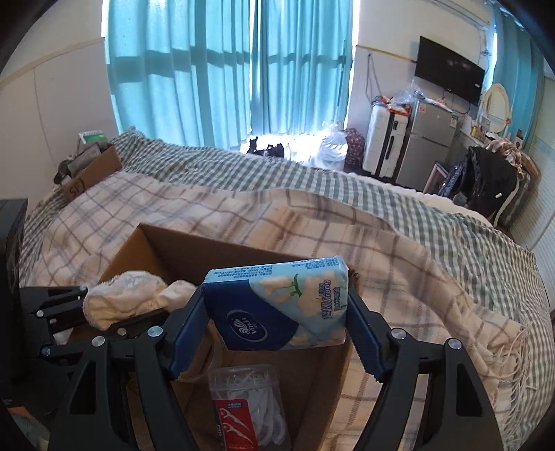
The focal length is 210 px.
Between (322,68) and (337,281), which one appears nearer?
(337,281)

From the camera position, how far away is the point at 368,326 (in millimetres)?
76

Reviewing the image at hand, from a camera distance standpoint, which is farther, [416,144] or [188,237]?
[416,144]

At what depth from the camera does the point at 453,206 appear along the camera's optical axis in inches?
18.44

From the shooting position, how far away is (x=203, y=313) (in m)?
0.10

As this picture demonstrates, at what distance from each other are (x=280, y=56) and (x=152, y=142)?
1.80 meters

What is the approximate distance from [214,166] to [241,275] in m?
0.41

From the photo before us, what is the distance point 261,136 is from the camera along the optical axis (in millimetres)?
2152

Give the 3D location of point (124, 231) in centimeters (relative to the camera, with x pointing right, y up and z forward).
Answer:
(-26.4, 0.2, 30.1)

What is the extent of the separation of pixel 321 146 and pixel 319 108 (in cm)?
76.6

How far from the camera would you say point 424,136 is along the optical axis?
1.28 metres

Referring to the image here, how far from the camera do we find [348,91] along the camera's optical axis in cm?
163.8

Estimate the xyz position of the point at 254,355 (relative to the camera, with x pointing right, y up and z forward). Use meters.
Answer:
(-0.025, -0.130, 0.199)

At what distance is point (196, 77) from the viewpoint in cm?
103.3

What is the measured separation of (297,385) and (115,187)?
50.9cm

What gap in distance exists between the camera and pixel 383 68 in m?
1.29

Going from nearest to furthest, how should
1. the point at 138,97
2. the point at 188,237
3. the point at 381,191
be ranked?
the point at 188,237 → the point at 381,191 → the point at 138,97

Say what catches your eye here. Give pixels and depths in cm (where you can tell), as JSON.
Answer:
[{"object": "red label", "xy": [236, 426]}, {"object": "blue tissue pack", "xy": [281, 309], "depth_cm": 9.7}]
